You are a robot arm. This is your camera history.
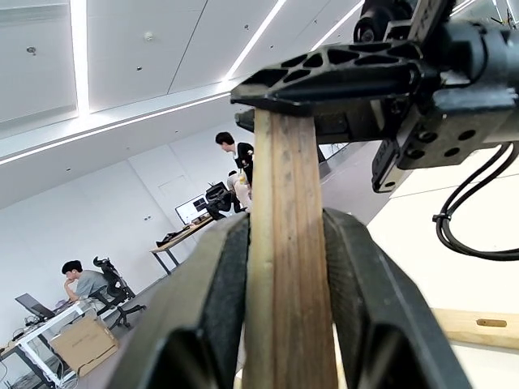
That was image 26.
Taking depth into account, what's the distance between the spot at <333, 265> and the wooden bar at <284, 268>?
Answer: 16mm
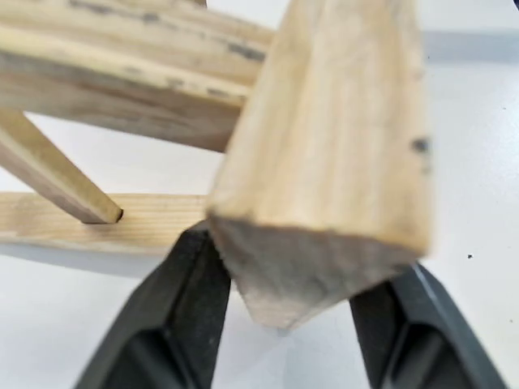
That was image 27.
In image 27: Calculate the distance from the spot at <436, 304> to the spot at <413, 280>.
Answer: 7mm
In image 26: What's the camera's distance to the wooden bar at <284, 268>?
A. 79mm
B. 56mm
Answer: A. 79mm
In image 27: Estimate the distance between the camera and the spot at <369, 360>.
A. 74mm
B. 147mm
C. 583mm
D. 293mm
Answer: A. 74mm
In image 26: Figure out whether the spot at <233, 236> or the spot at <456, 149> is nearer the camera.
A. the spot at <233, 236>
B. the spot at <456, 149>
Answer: A. the spot at <233, 236>
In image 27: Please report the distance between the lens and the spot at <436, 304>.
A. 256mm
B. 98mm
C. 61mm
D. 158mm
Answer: C. 61mm
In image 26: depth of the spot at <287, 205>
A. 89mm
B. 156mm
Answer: A. 89mm
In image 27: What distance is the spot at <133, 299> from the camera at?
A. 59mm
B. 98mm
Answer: A. 59mm
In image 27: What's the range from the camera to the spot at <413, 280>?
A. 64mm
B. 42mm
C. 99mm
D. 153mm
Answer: A. 64mm
